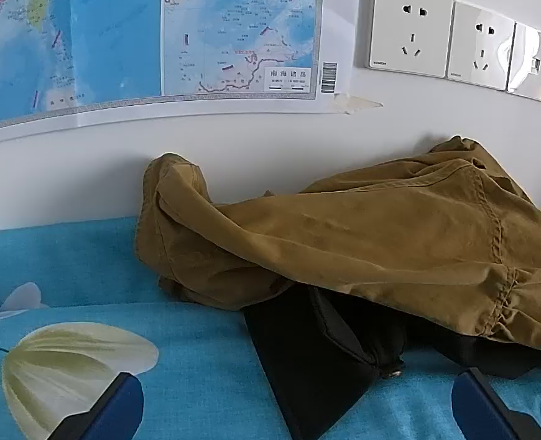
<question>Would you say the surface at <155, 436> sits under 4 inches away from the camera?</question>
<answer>No</answer>
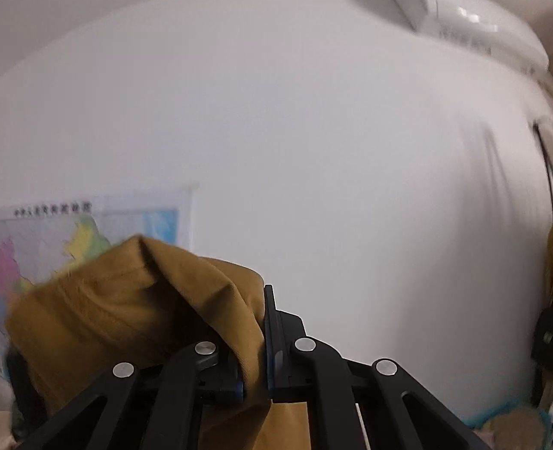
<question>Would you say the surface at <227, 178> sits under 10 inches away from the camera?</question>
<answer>No</answer>
